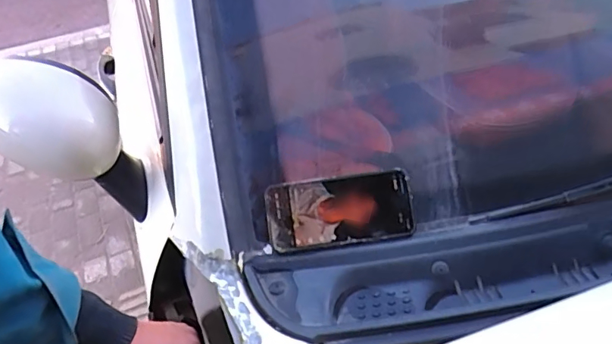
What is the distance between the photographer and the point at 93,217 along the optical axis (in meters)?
2.06

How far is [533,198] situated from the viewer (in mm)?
535

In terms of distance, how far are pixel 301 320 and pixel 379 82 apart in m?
1.15

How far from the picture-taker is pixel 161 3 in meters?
0.64

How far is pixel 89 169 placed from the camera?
60.3cm

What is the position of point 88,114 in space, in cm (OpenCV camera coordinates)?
(-27.8, -7.3, 60.5)

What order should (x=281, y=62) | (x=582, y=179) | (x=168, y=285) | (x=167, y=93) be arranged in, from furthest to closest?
(x=281, y=62) > (x=168, y=285) > (x=167, y=93) > (x=582, y=179)

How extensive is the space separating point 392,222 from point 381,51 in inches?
37.98

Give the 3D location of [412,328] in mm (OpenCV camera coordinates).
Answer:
(102, 150, 455)

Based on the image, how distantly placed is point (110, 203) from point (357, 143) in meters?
1.37

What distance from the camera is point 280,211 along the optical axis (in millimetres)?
533

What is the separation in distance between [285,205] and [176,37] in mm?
261

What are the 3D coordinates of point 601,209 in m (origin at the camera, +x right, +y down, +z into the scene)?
(0.325, 0.041, 0.521)

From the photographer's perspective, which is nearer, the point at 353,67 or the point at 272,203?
the point at 272,203

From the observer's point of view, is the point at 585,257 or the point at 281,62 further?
the point at 281,62

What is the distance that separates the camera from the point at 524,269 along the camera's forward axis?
51.4 centimetres

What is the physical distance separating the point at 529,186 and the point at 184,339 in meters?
0.43

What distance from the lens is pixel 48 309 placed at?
0.44m

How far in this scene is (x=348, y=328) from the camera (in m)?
0.46

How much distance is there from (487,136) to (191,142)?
2.831 ft

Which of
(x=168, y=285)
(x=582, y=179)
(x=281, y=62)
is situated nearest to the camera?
(x=582, y=179)

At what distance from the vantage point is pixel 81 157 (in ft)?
1.94

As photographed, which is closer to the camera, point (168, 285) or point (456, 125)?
point (168, 285)
